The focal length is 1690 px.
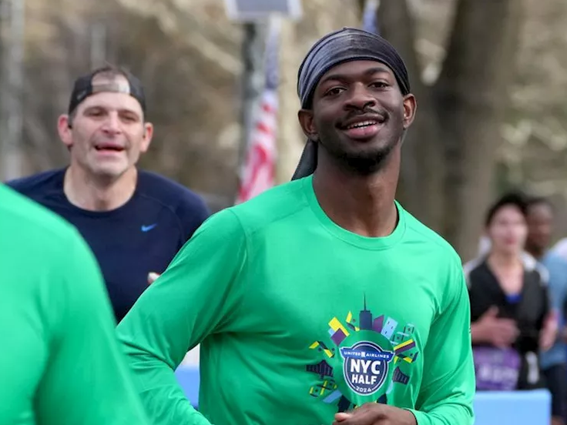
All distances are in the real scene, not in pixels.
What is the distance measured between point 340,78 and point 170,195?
2.33 m

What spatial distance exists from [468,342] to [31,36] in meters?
33.6

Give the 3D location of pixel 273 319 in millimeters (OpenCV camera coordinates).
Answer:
(-22, 250, 3943)

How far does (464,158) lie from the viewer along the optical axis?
13565mm

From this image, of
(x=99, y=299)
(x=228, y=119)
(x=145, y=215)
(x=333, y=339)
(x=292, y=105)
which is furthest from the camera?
(x=228, y=119)

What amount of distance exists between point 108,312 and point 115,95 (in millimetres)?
3866

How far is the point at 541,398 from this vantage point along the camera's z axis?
6658 mm

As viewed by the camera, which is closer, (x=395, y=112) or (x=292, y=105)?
(x=395, y=112)

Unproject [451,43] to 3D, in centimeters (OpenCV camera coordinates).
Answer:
(137, -138, 1378)

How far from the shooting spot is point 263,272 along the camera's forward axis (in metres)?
3.97

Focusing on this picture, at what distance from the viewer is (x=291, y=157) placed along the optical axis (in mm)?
30059

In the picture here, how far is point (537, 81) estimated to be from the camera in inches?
1518

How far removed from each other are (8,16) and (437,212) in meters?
19.0

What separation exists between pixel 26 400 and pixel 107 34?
113ft

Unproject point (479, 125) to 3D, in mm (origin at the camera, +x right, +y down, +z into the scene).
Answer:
(1580, -705, 13601)

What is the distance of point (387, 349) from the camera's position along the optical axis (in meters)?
3.92

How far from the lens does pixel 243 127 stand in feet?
45.6

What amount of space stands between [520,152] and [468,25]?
87.1 ft

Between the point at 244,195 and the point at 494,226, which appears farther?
the point at 244,195

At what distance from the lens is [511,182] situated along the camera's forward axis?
38954mm

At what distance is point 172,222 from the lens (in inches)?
245

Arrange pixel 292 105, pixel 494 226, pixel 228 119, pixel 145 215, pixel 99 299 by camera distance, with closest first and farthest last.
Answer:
1. pixel 99 299
2. pixel 145 215
3. pixel 494 226
4. pixel 292 105
5. pixel 228 119

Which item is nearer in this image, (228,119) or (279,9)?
(279,9)
